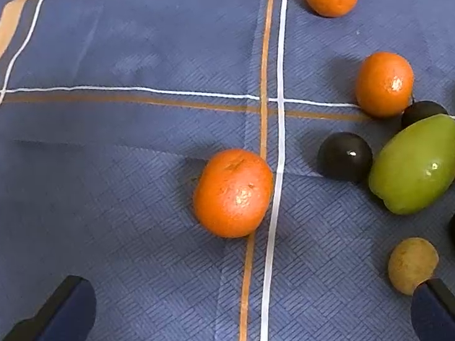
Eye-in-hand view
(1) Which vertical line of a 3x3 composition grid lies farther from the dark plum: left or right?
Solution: Left
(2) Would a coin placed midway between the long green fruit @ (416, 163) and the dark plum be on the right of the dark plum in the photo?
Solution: Yes
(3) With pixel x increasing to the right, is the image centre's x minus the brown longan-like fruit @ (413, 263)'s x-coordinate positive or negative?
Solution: Negative
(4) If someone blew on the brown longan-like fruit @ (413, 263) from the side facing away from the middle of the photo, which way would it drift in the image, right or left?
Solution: Left
